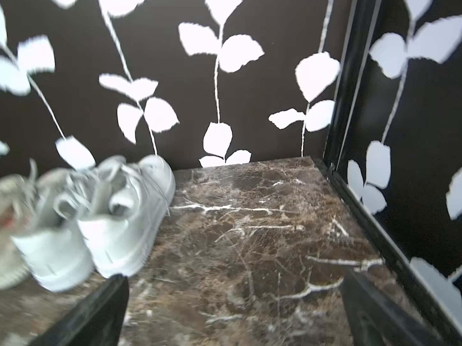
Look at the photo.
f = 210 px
Input: I want to know how far the shoe at pixel (119,226) is from the camera.
Output: 30.8 cm.
Input: Is the shoe at pixel (119,226)'s width under 16 cm? (yes/no)
Output: Yes.
Input: Whats the length of the shoe at pixel (119,226)
Output: 24.3 cm.
